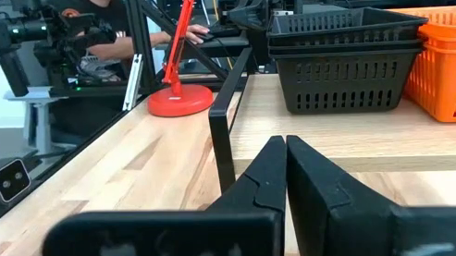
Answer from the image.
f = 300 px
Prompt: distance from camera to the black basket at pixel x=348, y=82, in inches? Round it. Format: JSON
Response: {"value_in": 9}

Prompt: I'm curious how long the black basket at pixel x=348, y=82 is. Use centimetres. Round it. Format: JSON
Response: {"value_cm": 9}

